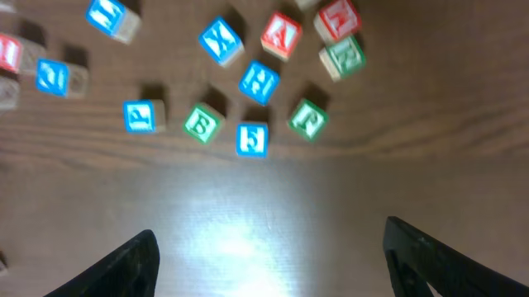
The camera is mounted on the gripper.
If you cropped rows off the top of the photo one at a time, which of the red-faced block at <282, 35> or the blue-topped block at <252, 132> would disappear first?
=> the red-faced block
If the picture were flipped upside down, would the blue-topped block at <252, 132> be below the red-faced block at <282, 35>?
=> no
